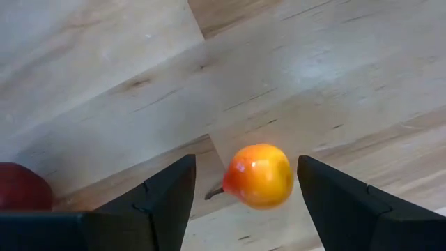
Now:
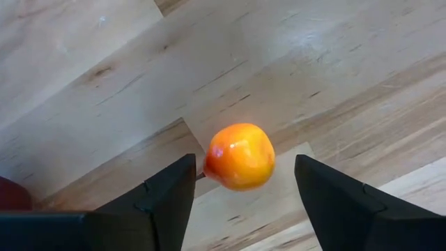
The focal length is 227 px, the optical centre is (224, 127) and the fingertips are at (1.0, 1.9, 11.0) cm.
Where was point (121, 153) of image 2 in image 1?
[145, 160]
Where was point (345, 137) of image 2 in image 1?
[363, 171]
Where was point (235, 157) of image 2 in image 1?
[254, 175]
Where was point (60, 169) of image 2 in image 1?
[83, 170]
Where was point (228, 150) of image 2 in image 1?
[249, 167]
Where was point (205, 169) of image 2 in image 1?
[224, 184]
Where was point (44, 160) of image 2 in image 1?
[70, 158]
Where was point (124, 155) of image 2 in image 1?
[147, 163]
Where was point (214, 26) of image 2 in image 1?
[251, 53]
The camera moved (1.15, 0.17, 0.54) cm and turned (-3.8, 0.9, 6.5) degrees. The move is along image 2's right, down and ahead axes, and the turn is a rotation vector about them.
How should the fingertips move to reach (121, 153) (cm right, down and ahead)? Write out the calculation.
In image 1: (145, 160)
Lens distortion: small
Without the rotation = (145, 160) rotated by (3.8, -0.9, -6.5) degrees = (145, 154)
Parallax in x = 145 − 121 = 24 px
Pixels from centre = 145 − 224 = -79 px
Depth = (focal length × move right − pixels from centre × move ahead) / parallax = (227 × 1.15 − (-79) × 0.54) / 24 = (261.05 − (-42.66)) / 24 = 303.71 / 24 = 12.7 cm
Right of the camera = (x − centre x) × depth / focal length = (121 − 224) × 12.7 / 227 = -5.8 cm
Down from the camera = (y − centre y) × depth / focal length = (153 − 127) × 12.7 / 227 = 1.5 cm
From the fingertips = (right, down, depth) − fingertips = (-5.8, 1.5, 12.7) − (1.0, 1.9, 11.0) = (-6.8, -0.4, 1.7) cm
If I closed now, would that point be between the fingertips? no
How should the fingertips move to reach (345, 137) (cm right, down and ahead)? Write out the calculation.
In image 1: (363, 171)
Lens distortion: small
Without the rotation = (363, 171) rotated by (3.8, -0.9, -6.5) degrees = (360, 140)
Parallax in x = 360 − 345 = 15 px
Pixels from centre = 360 − 224 = 136 px
Depth = (focal length × move right − pixels from centre × move ahead) / parallax = (227 × 1.15 − 136 × 0.54) / 15 = (261.05 − 73.44) / 15 = 187.61 / 15 = 12.5 cm
Right of the camera = (x − centre x) × depth / focal length = (345 − 224) × 12.5 / 227 = 6.7 cm
Down from the camera = (y − centre y) × depth / focal length = (137 − 127) × 12.5 / 227 = 0.6 cm
From the fingertips = (right, down, depth) − fingertips = (6.7, 0.6, 12.5) − (1.0, 1.9, 11.0) = (5.7, -1.3, 1.5) cm
If I closed now, would that point be between the fingertips? no
